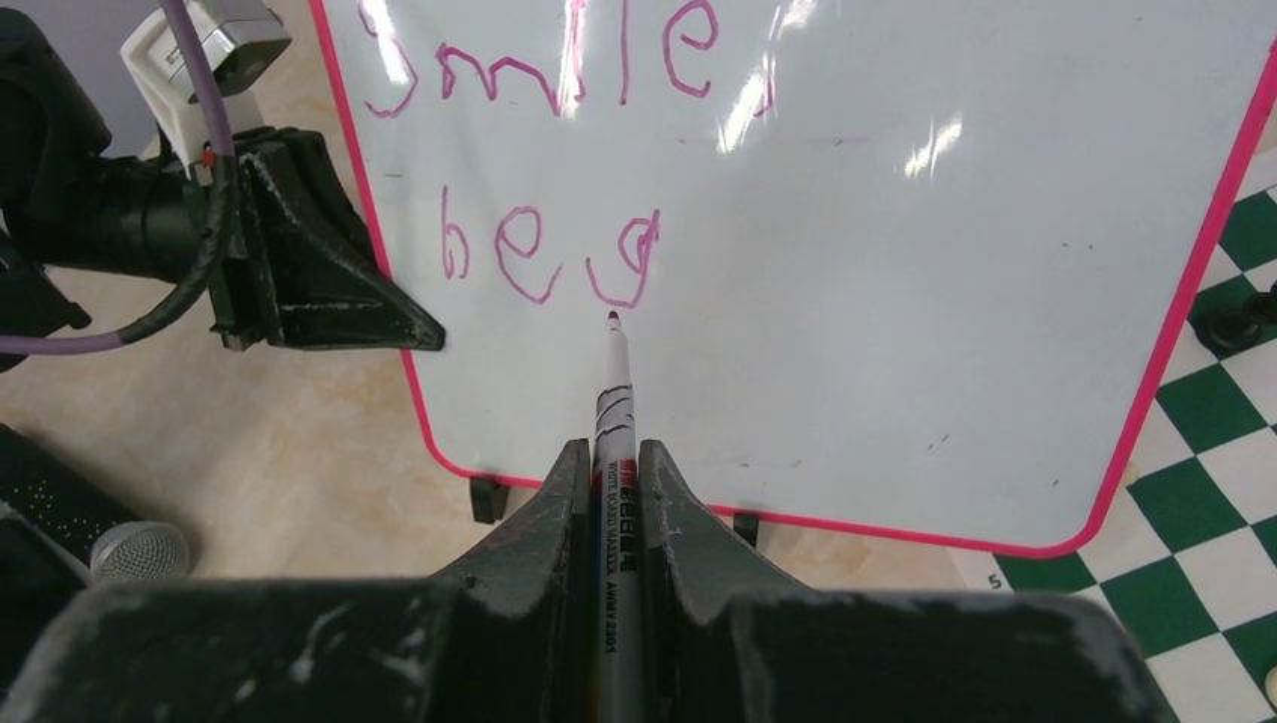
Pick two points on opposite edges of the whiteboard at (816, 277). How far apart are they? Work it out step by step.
Actual size ≈ 34.5 cm
Opposite edges: (393, 277), (1199, 277)
Apparent size = 1199 - 393 = 806 px
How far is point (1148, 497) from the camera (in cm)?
32.3
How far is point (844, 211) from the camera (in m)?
0.25
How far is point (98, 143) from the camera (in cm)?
29.8
